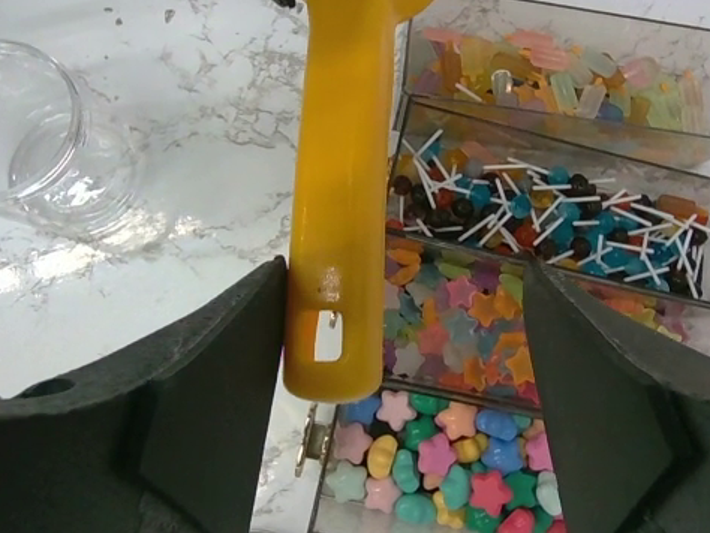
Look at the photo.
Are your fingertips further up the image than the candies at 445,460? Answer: yes
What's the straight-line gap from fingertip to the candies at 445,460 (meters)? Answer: 0.23 meters
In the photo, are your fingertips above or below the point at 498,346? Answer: above
